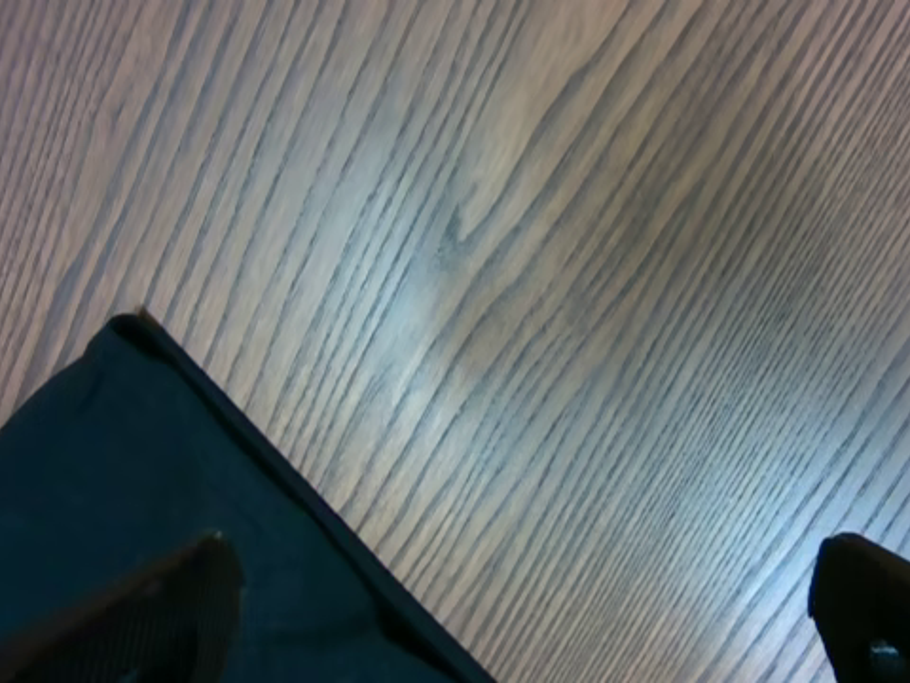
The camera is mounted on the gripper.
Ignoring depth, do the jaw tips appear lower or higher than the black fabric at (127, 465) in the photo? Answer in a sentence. The jaw tips are lower in the photo.
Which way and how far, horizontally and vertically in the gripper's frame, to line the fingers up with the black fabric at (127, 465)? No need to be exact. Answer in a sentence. To center the black fabric at (127, 465) on the tool axis, the gripper moves 15 cm left and 7 cm down.
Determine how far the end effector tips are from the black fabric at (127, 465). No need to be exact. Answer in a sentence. The black fabric at (127, 465) is located 21 cm from the end effector's fingertips.
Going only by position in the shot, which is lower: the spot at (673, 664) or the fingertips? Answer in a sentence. In the shot, the spot at (673, 664) appears lower than the fingertips.
